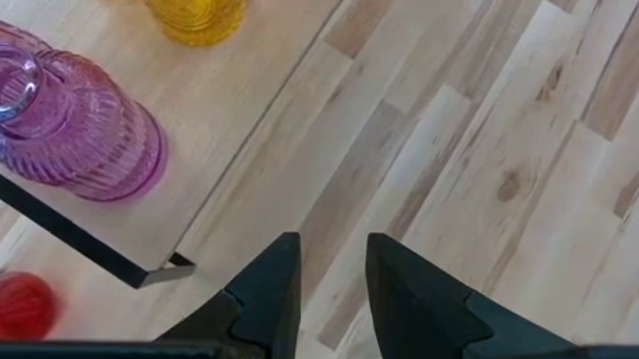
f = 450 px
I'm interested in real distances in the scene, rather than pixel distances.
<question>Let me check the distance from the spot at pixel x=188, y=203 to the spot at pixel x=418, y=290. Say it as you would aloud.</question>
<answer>Twenty-two centimetres</answer>
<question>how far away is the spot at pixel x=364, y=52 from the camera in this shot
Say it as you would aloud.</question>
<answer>Forty-six centimetres</answer>
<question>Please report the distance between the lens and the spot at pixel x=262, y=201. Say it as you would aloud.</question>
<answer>Forty-three centimetres</answer>
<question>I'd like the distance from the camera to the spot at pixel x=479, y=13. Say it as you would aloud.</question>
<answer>Forty-eight centimetres</answer>
